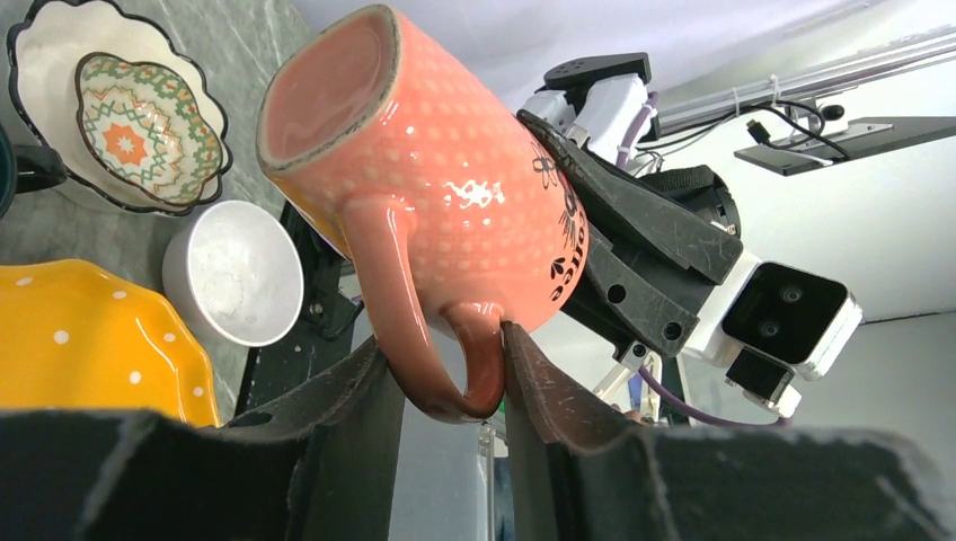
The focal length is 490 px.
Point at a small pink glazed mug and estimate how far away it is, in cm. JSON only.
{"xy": [409, 168], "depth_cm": 10.4}
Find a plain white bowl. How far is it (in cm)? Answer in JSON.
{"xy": [233, 287], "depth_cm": 40.0}
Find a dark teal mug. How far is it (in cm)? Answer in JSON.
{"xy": [31, 163], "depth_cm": 22.7}
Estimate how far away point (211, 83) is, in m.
0.433
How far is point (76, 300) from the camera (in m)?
0.267
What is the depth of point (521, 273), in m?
0.131
